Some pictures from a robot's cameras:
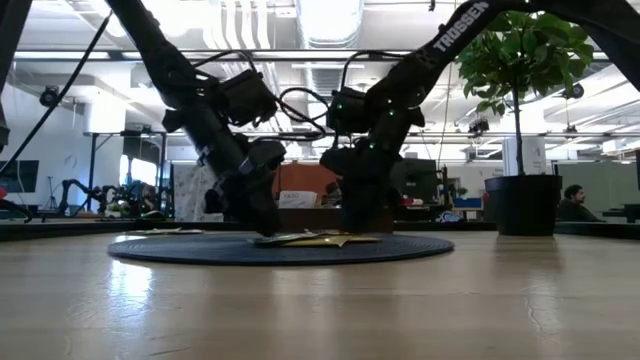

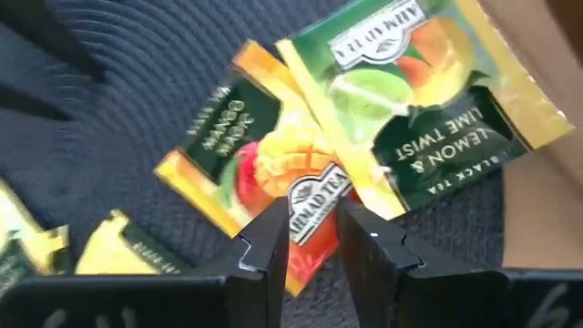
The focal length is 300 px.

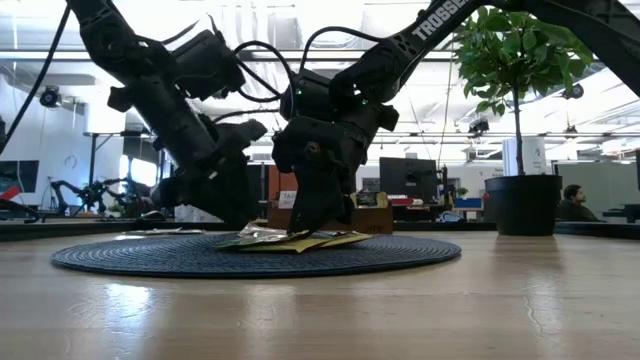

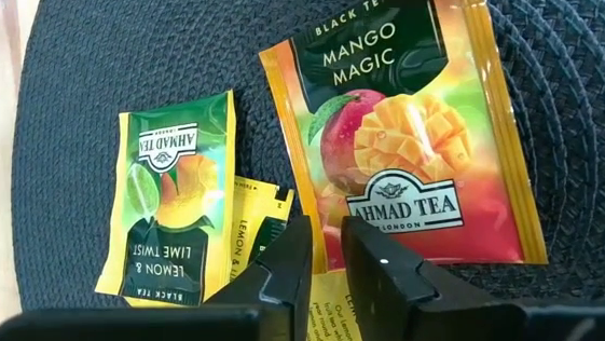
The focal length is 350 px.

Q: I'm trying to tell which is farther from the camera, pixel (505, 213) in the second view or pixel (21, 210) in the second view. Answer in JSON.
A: {"answer": "pixel (21, 210) in the second view"}
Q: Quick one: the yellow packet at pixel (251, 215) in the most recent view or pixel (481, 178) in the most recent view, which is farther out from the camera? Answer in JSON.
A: {"answer": "yellow packet at pixel (251, 215) in the most recent view"}
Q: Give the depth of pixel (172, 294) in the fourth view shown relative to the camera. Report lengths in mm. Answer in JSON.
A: {"answer_mm": 134}
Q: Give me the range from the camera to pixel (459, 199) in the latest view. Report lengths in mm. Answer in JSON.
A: {"answer_mm": 96}
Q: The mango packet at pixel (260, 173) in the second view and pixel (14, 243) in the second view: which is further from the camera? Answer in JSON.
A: {"answer": "pixel (14, 243) in the second view"}
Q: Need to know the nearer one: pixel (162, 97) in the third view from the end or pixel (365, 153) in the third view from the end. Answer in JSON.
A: {"answer": "pixel (365, 153) in the third view from the end"}
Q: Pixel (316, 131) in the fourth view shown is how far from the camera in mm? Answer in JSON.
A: {"answer_mm": 112}
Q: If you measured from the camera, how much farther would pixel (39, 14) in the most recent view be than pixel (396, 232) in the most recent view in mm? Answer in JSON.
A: {"answer_mm": 80}
